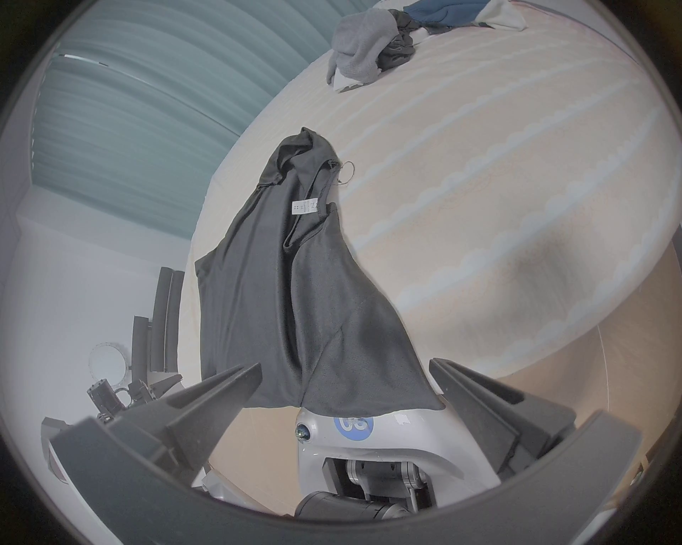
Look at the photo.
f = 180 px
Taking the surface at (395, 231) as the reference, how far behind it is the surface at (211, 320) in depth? Around 214 mm
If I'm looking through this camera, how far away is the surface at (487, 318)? Around 110 mm
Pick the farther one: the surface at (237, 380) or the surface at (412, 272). The surface at (412, 272)
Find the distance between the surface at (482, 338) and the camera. Around 109 mm
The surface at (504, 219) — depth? Around 113 mm
